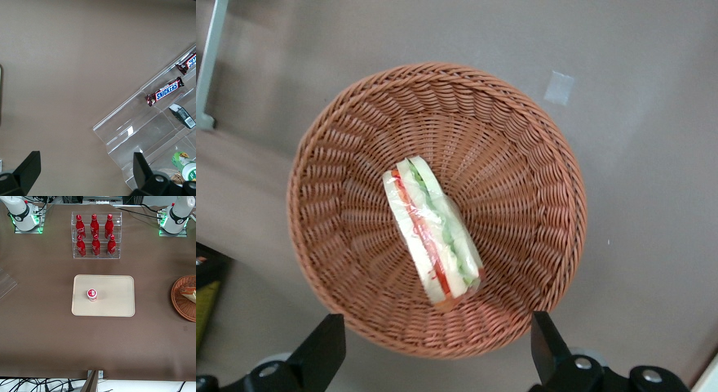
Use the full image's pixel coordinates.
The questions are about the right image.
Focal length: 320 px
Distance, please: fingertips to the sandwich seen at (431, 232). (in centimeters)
About 11.0 centimeters straight-line.
